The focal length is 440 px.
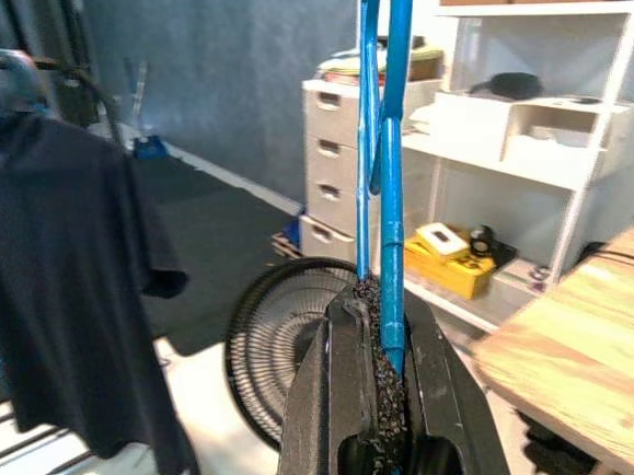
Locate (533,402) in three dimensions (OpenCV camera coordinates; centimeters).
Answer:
(14.9, 11.3, 30.2)

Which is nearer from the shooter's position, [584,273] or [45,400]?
[584,273]

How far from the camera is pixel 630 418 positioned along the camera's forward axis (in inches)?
11.24

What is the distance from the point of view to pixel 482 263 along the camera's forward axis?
1274 mm

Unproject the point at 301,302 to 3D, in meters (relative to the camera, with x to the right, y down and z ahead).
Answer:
(-0.025, 0.107, 0.736)

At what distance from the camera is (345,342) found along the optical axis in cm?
7.9

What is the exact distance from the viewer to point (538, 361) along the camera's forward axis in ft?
1.09

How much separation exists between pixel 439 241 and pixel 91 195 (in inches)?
38.62

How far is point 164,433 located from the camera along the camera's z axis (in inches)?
31.95

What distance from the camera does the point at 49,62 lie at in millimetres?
622

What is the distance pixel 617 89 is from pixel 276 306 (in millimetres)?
810

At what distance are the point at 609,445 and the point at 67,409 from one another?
936mm

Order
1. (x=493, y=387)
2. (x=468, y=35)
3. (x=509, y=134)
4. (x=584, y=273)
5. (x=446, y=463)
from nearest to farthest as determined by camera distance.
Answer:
1. (x=446, y=463)
2. (x=493, y=387)
3. (x=584, y=273)
4. (x=509, y=134)
5. (x=468, y=35)

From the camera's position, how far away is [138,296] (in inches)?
27.03

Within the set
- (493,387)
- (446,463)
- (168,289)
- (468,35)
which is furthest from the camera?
(468,35)

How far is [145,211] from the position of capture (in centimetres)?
60.1

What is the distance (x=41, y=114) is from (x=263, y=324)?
449mm

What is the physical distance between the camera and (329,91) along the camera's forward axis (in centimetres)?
131.8

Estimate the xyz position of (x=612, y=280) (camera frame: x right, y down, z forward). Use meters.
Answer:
(0.286, 0.042, 0.425)

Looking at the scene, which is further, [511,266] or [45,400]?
[511,266]

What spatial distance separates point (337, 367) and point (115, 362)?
31.30 inches

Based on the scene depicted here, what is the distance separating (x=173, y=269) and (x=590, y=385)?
0.51 meters

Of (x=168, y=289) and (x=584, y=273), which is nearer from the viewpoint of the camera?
(x=584, y=273)
